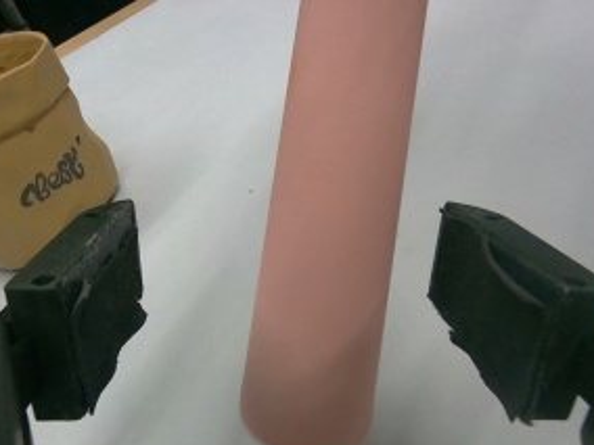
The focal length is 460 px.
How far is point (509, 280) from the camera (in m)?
0.080
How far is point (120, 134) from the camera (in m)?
0.286
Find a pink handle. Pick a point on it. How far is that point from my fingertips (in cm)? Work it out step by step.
Where the fingertips would meet: pixel (297, 259), depth ~ 11.2 cm
Pink handle: pixel (337, 209), depth ~ 9.7 cm
Ahead = object depth - fingertip depth = 9.7 - 11.2 = -1.5 cm
Right of the fingertips ~ 0.7 cm
Down from the fingertips ~ -1.1 cm
Total distance = sqrt(ahead**2 + right**2 + down**2) = sqrt((-1.5)**2 + 0.7**2 + (-1.1)**2) = 2.0 cm
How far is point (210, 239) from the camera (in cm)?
20.0
